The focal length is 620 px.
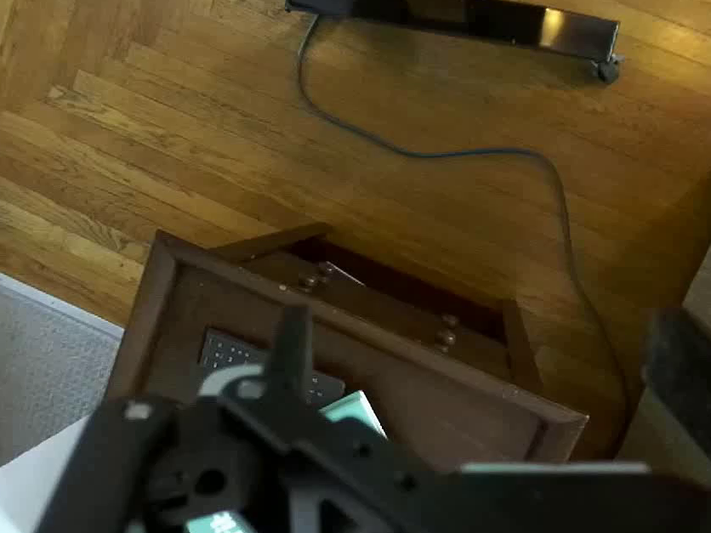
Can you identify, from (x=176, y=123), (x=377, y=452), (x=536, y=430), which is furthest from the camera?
(x=176, y=123)

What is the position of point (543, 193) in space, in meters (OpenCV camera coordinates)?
(0.376, -0.147, 1.252)

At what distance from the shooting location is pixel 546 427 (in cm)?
66.4

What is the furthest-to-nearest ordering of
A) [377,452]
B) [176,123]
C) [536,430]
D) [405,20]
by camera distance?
[176,123], [405,20], [536,430], [377,452]

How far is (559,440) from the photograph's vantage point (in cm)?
64.9

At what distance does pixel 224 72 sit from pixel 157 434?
136.1 cm

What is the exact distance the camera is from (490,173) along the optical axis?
127.0cm

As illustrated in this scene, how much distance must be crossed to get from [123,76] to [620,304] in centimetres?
117.8

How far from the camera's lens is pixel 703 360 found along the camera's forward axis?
0.441 ft

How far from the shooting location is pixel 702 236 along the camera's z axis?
1194 millimetres

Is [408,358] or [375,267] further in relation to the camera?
[375,267]

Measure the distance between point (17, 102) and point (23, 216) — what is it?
0.271 metres

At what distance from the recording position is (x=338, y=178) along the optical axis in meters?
1.339

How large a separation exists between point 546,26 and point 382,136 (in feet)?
1.234

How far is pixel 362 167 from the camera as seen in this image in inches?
52.12

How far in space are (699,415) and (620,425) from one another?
125.4 centimetres

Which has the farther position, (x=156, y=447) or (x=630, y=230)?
(x=630, y=230)

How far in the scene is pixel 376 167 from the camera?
1318mm

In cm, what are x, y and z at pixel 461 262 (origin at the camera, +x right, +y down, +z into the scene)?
(22.1, -0.9, 130.2)

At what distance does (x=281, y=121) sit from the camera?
1348 millimetres

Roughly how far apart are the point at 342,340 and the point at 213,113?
2.800ft

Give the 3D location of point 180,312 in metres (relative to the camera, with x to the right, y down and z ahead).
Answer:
(-0.205, 0.054, 0.734)

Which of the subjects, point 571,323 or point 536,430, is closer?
point 536,430
